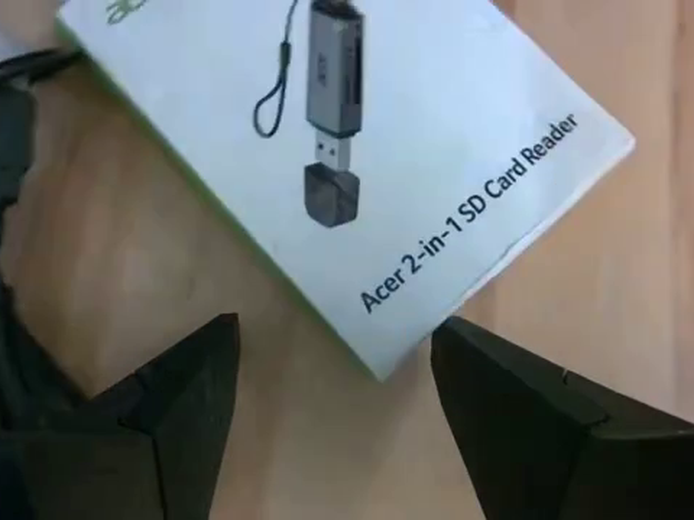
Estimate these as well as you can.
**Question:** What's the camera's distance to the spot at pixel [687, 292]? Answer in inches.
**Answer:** 4.7 in

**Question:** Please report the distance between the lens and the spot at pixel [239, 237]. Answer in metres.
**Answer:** 0.111 m

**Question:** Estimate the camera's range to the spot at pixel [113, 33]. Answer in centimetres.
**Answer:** 10.9 cm

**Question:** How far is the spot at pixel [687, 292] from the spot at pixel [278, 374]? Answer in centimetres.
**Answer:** 10.0 cm

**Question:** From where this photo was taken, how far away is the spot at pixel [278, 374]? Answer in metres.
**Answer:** 0.106 m

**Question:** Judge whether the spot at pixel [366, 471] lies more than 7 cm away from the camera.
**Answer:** yep

